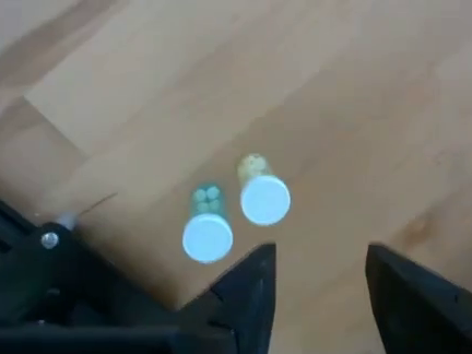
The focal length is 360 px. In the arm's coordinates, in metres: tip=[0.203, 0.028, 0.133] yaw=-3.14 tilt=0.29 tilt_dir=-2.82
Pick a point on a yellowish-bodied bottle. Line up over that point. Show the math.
Yellowish-bodied bottle: at (263, 199)
Going straight down, the gripper lands at: (266, 200)
Gap right in the image ≈ -0.002 m
Gap up in the image ≈ 0.001 m
Image right, in the arm's axes = (cos(yaw), sin(yaw)) = (cos(-3.14), sin(-3.14)) = (-1.000, -0.002)
Image up, in the arm's axes = (-sin(yaw), cos(yaw)) = (0.002, -1.000)
Move = gap right × image right + gap up × image up = -0.002 × (-1.000, -0.002) + 0.001 × (0.002, -1.000) = (0.002, -0.001) m
Target = tip + move = (0.203, 0.028) + (0.002, -0.001) = (0.205, 0.027) m
Length of the move = √(0.002² + (-0.001)²) = 0.002 m
Lined up to begin with (within 0.02 m)? 0.002 < 0.02, so yes
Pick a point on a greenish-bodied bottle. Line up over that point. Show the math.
Greenish-bodied bottle: at (205, 232)
Going straight down, the gripper lands at: (266, 200)
Gap right in the image ≈ -0.031 m
Gap up in the image ≈ -0.019 m
Image right, in the arm's axes = (cos(yaw), sin(yaw)) = (cos(-3.14), sin(-3.14)) = (-1.000, -0.002)
Image up, in the arm's axes = (-sin(yaw), cos(yaw)) = (0.002, -1.000)
Move = gap right × image right + gap up × image up = -0.031 × (-1.000, -0.002) + (-0.019) × (0.002, -1.000) = (0.031, 0.019) m
Target = tip + move = (0.203, 0.028) + (0.031, 0.019) = (0.234, 0.047) m
Length of the move = √(0.031² + 0.019²) = 0.036 m
Lined up to begin with (within 0.02 m)? 0.036 ≥ 0.02, so no
